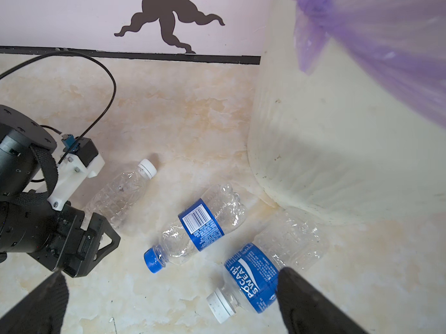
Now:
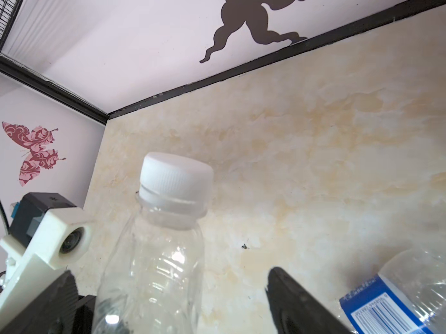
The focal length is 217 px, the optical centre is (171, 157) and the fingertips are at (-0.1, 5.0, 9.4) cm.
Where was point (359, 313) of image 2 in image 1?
[186, 217]
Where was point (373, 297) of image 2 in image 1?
[195, 207]
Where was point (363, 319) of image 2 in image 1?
[188, 219]
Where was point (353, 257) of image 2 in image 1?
[190, 195]
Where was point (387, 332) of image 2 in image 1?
[197, 224]
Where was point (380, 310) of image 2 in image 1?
[197, 213]
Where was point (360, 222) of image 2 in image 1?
[199, 175]
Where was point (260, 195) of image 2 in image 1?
[142, 152]
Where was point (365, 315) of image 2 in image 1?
[189, 217]
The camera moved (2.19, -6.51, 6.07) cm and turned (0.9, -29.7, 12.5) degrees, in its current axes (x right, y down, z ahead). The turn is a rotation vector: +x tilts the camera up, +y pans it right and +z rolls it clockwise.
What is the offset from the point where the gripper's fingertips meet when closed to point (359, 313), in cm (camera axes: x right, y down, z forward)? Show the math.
Same point in image 1: (186, 217)
Lens distortion: small
Corrected for the turn = (186, 217) rotated by (-0.9, 29.7, -12.5) degrees = (333, 214)
Shift in y = 214 - 313 = -99 px
Pixels from centre = 214 - 157 = 57 px
Depth = (focal length * move down - pixels from centre * move ahead) / shift = (217 * (-6.51) - 57 * 6.07) / (-99) = (-1412.67 - 345.99) / (-99) = -1758.66 / (-99) = 17.8 cm
Right of the camera ~ 15.5 cm
Down from the camera ~ 12.1 cm
From the fingertips = (right, down, depth) - fingertips = (15.5, 12.1, 17.8) - (-0.1, 5.0, 9.4) = (15.6, 7.1, 8.4) cm
Would closing now pinch that exact spot? no
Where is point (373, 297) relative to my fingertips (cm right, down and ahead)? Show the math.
Same point in image 1: (195, 207)
Lens distortion: small
Corrected for the turn = (195, 207) rotated by (-0.9, 29.7, -12.5) degrees = (343, 201)
Shift in y = 201 - 297 = -96 px
Pixels from centre = 201 - 157 = 44 px
Depth = (focal length * move down - pixels from centre * move ahead) / shift = (217 * (-6.51) - 44 * 6.07) / (-96) = (-1412.67 - 267.08) / (-96) = -1679.75 / (-96) = 17.5 cm
Right of the camera ~ 16.3 cm
Down from the camera ~ 10.6 cm
From the fingertips = (right, down, depth) - fingertips = (16.3, 10.6, 17.5) - (-0.1, 5.0, 9.4) = (16.4, 5.6, 8.1) cm
Would closing now pinch that exact spot? no
